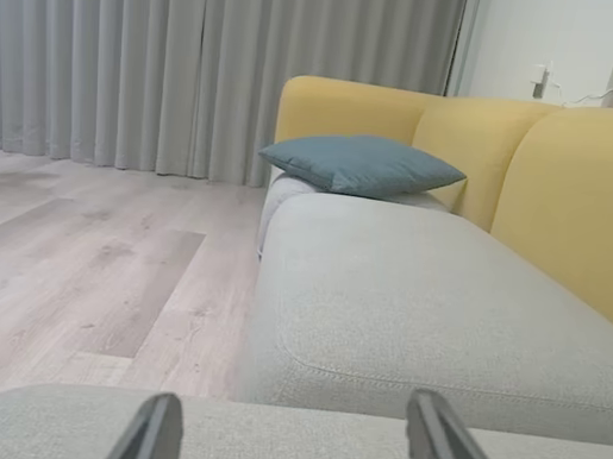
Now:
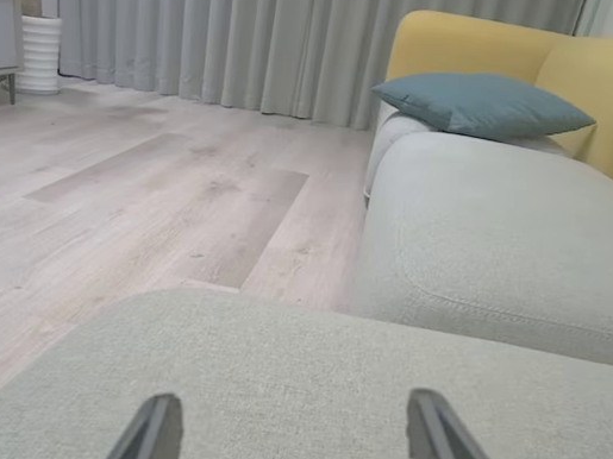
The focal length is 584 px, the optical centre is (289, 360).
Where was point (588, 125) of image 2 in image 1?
[460, 180]
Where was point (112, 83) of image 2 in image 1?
[0, 149]
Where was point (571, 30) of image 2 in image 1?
[442, 90]
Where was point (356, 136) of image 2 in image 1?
[252, 193]
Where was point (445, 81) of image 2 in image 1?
[326, 143]
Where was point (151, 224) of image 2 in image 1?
[39, 295]
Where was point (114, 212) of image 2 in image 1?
out of view
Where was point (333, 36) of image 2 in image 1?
[222, 99]
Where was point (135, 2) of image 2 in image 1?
[20, 70]
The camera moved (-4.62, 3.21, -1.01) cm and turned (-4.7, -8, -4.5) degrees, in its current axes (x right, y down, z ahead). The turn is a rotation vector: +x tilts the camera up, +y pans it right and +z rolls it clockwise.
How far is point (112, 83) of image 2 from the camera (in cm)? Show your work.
In image 1: (0, 149)
Lens distortion: small
Corrected for the turn = (0, 149) rotated by (4.7, 8, 4.5) degrees = (106, 88)
Shift in x = 106 - 112 = -6 px, too small to triangulate
Depth by eye ~ 373.4 cm
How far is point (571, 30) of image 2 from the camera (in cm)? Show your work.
In image 1: (442, 90)
Lens distortion: too large to triangulate
Depth by eye ~ 322.3 cm
